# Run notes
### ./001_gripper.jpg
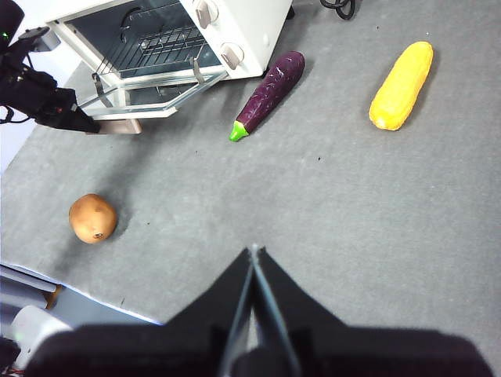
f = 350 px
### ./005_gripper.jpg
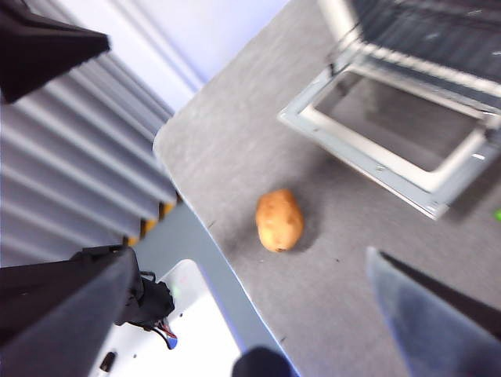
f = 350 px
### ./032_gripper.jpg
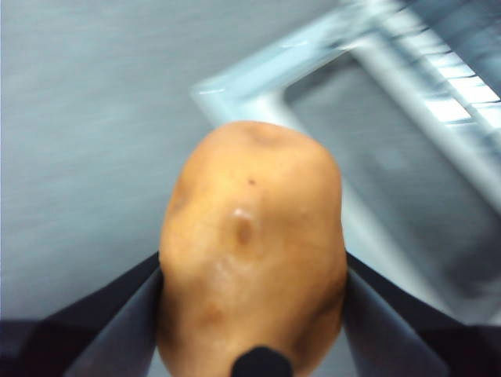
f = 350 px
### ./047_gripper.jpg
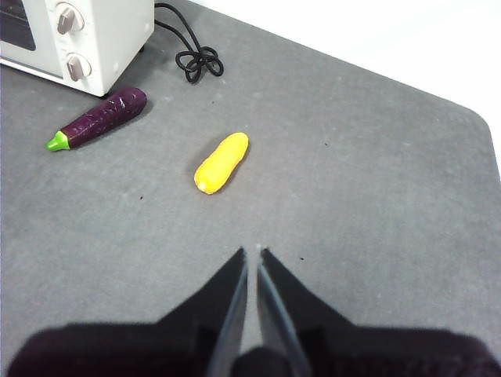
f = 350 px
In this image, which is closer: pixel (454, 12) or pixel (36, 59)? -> Pixel (36, 59)
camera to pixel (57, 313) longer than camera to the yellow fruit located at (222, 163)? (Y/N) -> N
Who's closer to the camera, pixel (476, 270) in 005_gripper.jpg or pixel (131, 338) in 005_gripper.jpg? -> Pixel (476, 270) in 005_gripper.jpg
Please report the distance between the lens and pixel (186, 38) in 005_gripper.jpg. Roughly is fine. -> 138 centimetres
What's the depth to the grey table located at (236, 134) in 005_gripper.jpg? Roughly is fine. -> 67 centimetres
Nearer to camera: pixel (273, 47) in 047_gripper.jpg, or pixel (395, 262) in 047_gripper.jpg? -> Pixel (395, 262) in 047_gripper.jpg
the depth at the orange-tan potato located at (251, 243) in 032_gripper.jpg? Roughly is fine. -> 9 centimetres
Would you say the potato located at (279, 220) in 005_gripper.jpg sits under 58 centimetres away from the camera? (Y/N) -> Y
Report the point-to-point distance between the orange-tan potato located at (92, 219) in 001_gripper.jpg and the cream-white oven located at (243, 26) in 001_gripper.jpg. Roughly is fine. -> 35 centimetres
